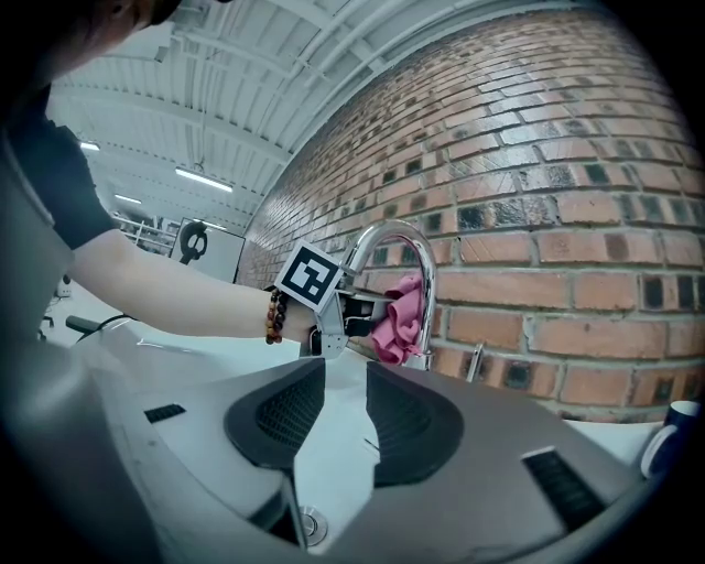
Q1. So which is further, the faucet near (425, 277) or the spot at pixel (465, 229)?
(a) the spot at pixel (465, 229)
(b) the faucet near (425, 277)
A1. a

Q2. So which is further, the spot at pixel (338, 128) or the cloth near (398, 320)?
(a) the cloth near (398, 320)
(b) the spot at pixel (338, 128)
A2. b

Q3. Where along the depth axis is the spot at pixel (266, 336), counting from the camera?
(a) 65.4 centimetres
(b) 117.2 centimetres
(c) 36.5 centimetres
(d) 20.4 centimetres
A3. d

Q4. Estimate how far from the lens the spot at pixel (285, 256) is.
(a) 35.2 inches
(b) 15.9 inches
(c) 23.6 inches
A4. a

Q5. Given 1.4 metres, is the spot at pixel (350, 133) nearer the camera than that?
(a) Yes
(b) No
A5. a

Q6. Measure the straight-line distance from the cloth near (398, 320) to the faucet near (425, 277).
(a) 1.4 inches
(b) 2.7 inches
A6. b

